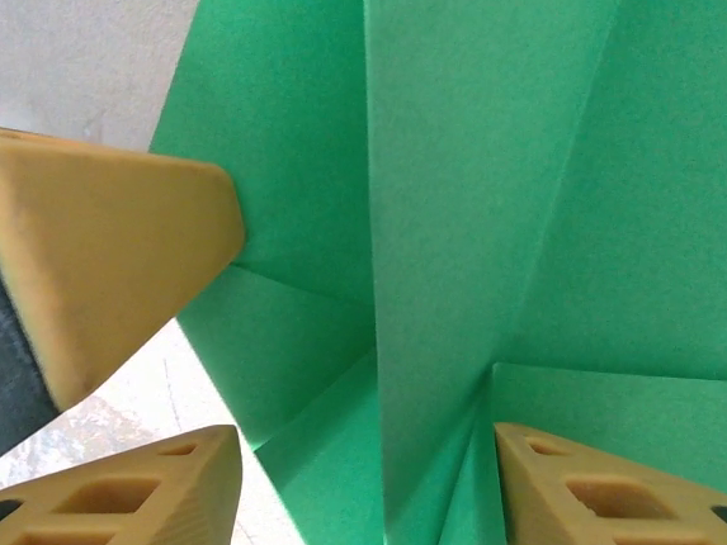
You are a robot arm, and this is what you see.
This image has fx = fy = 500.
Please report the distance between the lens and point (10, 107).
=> 156 millimeters
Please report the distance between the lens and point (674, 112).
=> 79 millimeters
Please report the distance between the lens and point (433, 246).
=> 72 millimeters
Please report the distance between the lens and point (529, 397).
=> 96 millimeters
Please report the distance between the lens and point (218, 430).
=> 87 millimeters
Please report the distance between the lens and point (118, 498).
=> 74 millimeters
